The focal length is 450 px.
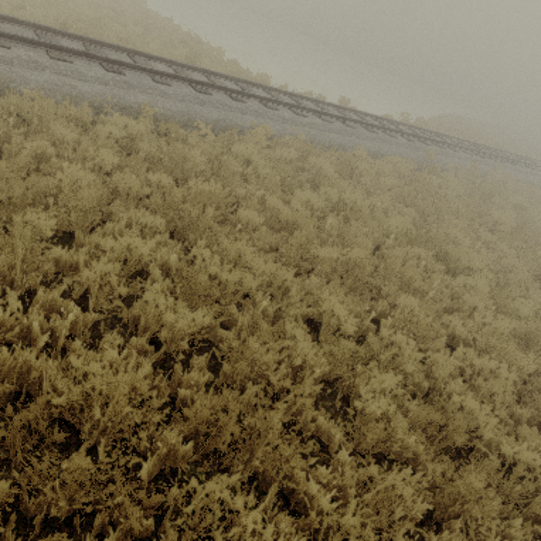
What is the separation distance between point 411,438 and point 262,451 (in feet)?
5.40

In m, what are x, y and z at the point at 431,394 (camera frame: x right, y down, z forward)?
(2.01, 1.50, 6.08)

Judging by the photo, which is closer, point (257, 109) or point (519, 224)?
point (257, 109)

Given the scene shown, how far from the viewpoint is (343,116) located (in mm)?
15521

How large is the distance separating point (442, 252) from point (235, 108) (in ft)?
21.2

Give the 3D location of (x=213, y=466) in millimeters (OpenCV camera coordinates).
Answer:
(-504, 1650, 4206)

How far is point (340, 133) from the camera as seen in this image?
14.6 metres

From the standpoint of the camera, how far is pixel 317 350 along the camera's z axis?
548 centimetres

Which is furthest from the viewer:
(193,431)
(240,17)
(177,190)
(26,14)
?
(240,17)

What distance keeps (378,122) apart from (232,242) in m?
14.4

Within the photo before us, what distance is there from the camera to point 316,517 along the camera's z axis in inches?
161

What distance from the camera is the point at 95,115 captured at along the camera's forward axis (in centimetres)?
861

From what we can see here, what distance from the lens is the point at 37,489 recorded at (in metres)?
3.49

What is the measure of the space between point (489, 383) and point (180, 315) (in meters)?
3.95

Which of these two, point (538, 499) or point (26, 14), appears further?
point (26, 14)

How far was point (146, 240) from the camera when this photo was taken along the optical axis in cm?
580

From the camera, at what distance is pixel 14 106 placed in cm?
708

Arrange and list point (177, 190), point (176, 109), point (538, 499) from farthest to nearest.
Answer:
point (176, 109) → point (177, 190) → point (538, 499)

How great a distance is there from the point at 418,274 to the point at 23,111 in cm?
738

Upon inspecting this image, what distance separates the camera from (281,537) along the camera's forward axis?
348 centimetres

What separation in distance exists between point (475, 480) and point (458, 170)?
15598 mm

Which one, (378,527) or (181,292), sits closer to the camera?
(378,527)
